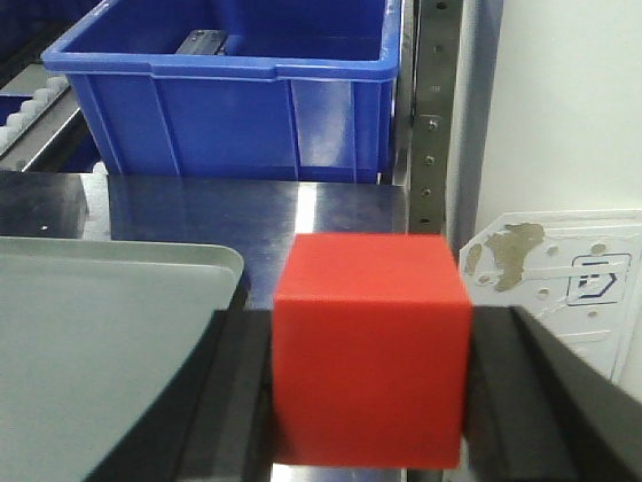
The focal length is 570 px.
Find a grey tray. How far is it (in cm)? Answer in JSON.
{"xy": [103, 320], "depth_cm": 42.5}
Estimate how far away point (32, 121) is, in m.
0.762
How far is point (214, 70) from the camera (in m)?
0.541
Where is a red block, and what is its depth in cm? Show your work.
Location: (373, 315)
Edges: (272, 349), (466, 352)
Size in pixels = √((466 − 272)² + (352 − 349)²) = 194 px
True size ≈ 3.3 cm
Distance = focal length × true size / size in pixels = 570 × 3.3 / 194 = 9.7 cm
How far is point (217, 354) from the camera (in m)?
0.098
